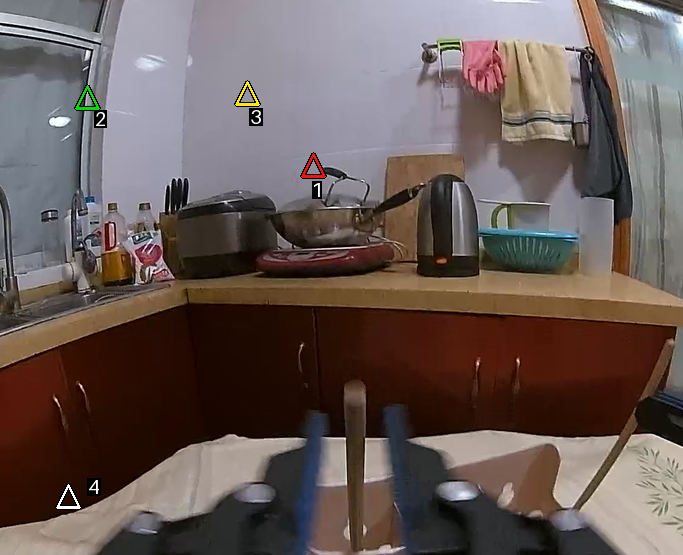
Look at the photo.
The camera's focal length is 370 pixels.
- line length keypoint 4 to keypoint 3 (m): 1.50
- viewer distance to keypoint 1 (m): 1.32
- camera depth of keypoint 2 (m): 1.15
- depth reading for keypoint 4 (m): 0.48
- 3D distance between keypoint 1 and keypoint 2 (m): 1.03
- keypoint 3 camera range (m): 1.40
